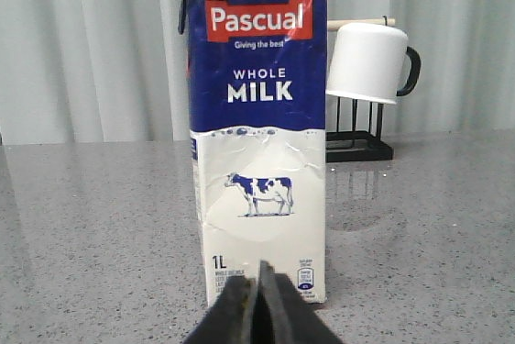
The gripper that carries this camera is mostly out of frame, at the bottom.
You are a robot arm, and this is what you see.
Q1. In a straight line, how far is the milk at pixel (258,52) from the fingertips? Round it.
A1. 16 centimetres

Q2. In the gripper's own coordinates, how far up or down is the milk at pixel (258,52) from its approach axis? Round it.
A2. 6 centimetres up

